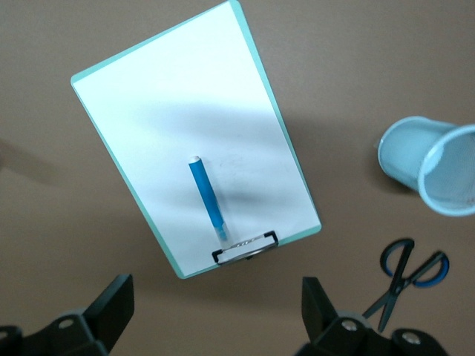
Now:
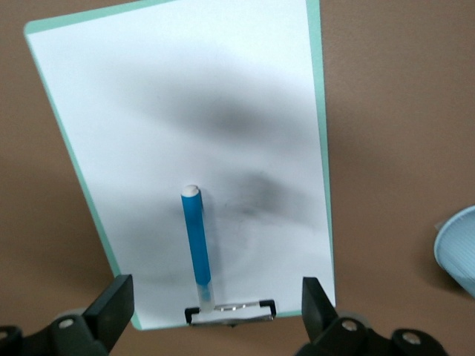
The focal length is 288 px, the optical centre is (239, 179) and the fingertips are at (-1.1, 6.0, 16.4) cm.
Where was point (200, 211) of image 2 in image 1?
[204, 172]
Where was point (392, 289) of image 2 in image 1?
[359, 202]
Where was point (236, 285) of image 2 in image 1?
[244, 225]
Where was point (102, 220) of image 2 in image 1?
[140, 198]
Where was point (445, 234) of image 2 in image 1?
[382, 150]
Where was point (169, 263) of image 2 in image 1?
[192, 218]
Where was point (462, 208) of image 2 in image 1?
[388, 127]
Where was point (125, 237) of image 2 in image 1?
[159, 205]
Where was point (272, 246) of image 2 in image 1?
[261, 188]
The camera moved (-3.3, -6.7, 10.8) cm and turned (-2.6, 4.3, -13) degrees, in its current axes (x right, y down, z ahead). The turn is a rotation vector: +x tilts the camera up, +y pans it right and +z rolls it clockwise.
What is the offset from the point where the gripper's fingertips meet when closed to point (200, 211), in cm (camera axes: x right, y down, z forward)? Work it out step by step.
In image 1: (204, 172)
Lens distortion: small
With the camera's turn undone = (204, 172) rotated by (2.6, -4.3, 13) degrees = (186, 149)
Disparity in y = 149 - 211 = -62 px
Pixels from centre = 149 - 179 = -30 px
Depth = (focal length * move down - pixels from centre * move ahead) / disparity = (288 * (-6.7) - (-30) * 10.8) / (-62) = (-1929.6 - (-324)) / (-62) = -1605.6 / (-62) = 25.9 cm
Right of the camera = (x - centre x) * depth / focal length = (200 - 239) * 25.9 / 288 = -3.5 cm
Down from the camera = (y - centre y) * depth / focal length = (211 - 179) * 25.9 / 288 = 2.9 cm
From the fingertips = (right, down, depth) - fingertips = (-3.5, 2.9, 25.9) - (-1.1, 6.0, 16.4) = (-2.4, -3.1, 9.5) cm
Between the fingers? no
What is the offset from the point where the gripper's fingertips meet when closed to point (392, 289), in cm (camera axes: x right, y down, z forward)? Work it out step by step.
In image 1: (359, 202)
Lens distortion: small
With the camera's turn undone = (359, 202) rotated by (2.6, -4.3, 13) degrees = (328, 212)
Disparity in y = 212 - 289 = -77 px
Pixels from centre = 212 - 179 = 33 px
Depth = (focal length * move down - pixels from centre * move ahead) / disparity = (288 * (-6.7) - 33 * 10.8) / (-77) = (-1929.6 - 356.4) / (-77) = -2286 / (-77) = 29.7 cm
Right of the camera: about 16.0 cm
Down from the camera: about 11.5 cm
From the fingertips = (right, down, depth) - fingertips = (16.0, 11.5, 29.7) - (-1.1, 6.0, 16.4) = (17.1, 5.5, 13.3) cm
Between the fingers? no
